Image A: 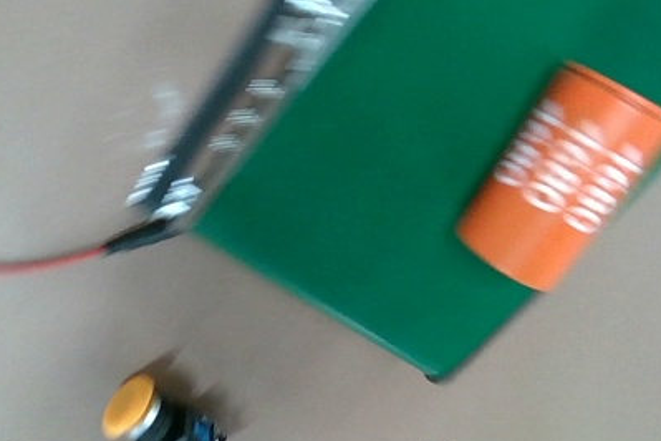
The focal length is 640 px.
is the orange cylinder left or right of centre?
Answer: Right
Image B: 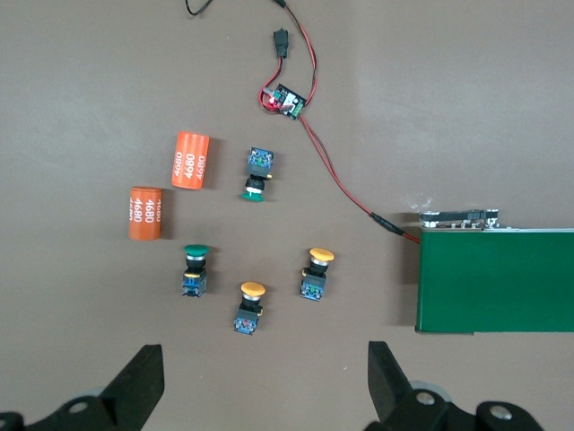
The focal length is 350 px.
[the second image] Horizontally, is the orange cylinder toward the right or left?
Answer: Left
